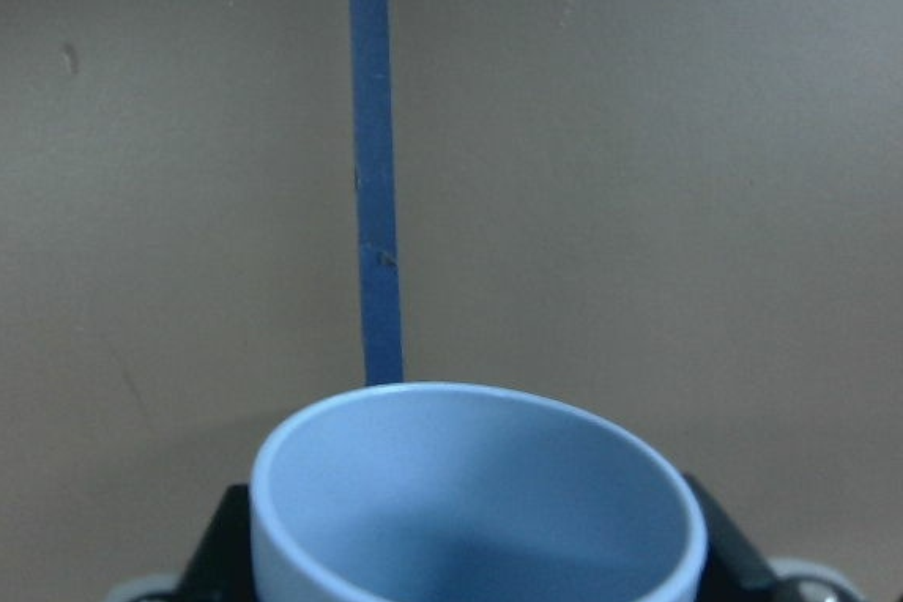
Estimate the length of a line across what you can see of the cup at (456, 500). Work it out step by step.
True size ~ 8.3 cm
Edge pixels: (252, 500), (694, 500)
Size in the image = 694 - 252 = 442 px
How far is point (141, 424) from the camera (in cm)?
18.0
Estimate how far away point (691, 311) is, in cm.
20.4
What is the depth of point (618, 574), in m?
0.14
